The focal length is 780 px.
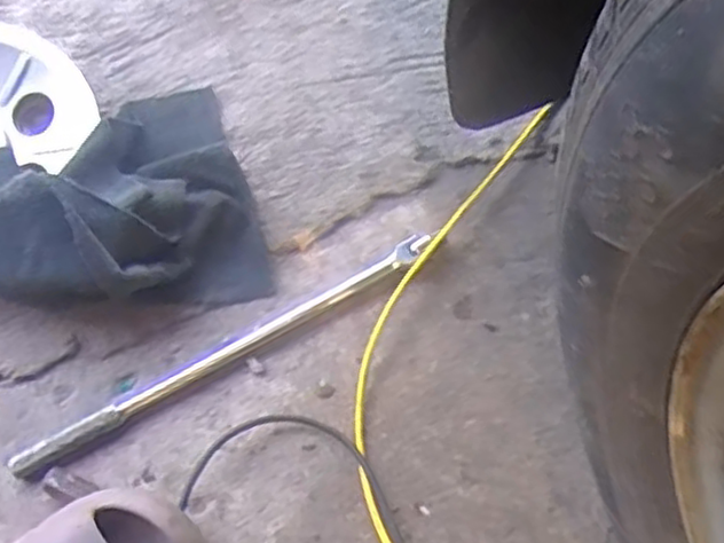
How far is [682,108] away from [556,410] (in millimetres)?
466

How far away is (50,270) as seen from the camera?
2.276ft

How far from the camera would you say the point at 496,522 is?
25.74 inches

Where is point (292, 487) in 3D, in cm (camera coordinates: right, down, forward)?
(-5.9, 18.5, 66.8)

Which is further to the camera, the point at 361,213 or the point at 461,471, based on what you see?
the point at 361,213

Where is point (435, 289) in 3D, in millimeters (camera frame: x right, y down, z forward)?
(70, 17, 749)

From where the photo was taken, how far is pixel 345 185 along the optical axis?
0.788 m

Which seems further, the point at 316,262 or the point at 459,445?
the point at 316,262

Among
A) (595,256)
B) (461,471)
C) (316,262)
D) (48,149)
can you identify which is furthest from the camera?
(48,149)

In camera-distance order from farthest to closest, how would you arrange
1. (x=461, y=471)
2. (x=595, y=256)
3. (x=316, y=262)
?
(x=316, y=262) > (x=461, y=471) > (x=595, y=256)

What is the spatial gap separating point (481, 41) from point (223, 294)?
1.212 feet

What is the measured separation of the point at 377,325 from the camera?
72.6cm

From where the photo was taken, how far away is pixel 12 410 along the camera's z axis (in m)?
0.698

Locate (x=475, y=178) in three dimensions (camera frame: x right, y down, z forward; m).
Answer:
(0.117, -0.096, 0.811)

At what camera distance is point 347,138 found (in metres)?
0.810

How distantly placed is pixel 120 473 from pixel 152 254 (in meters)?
0.195

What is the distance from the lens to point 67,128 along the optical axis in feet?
2.718

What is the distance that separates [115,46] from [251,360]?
0.381 metres

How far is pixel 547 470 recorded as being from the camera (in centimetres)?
67.5

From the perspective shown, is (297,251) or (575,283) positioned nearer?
(575,283)

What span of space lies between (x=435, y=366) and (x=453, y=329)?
4.1 centimetres

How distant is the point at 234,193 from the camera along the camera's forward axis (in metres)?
0.756

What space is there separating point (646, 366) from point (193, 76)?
0.580 meters
